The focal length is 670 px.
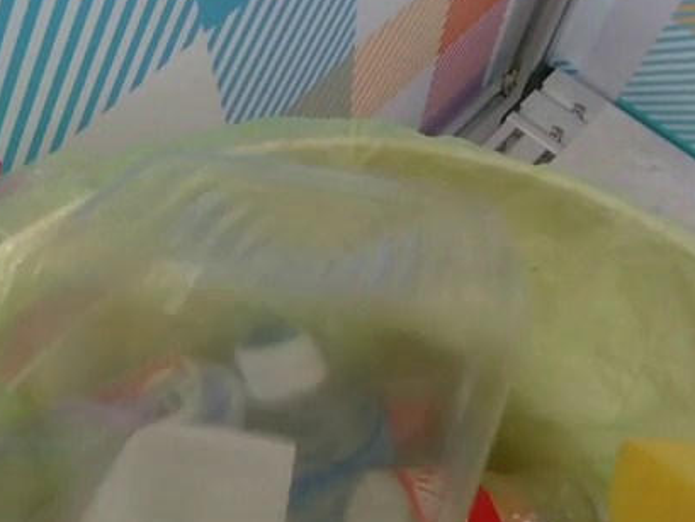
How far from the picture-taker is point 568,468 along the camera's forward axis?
0.272 m

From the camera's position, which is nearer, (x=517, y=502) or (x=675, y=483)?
(x=675, y=483)

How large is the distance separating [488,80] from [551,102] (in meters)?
0.056

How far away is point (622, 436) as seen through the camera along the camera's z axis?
0.240m

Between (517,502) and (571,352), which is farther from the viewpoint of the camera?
(517,502)

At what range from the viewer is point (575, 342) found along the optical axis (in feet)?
0.726

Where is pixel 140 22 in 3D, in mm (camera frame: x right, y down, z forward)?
(-69, -79, 212)

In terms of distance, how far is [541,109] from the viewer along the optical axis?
1.792 feet

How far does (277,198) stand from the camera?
0.175 metres

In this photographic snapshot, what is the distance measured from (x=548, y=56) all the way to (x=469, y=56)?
0.298 feet

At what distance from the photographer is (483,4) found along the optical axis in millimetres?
453

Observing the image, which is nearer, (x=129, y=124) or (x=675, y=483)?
(x=675, y=483)

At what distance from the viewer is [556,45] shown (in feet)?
1.802

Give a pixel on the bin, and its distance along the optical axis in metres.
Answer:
(425, 152), 0.169 metres

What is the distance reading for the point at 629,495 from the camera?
95 millimetres

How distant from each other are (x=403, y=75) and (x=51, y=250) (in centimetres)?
31.6

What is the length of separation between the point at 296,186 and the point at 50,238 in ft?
0.207

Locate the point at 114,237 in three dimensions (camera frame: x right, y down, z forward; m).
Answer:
(-0.060, -0.006, 0.168)
